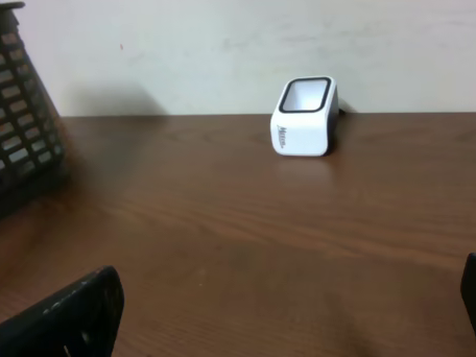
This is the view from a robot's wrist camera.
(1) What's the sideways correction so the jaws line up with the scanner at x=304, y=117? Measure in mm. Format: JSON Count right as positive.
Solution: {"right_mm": 26}
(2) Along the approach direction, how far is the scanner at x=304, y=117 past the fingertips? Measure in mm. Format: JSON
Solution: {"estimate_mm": 397}
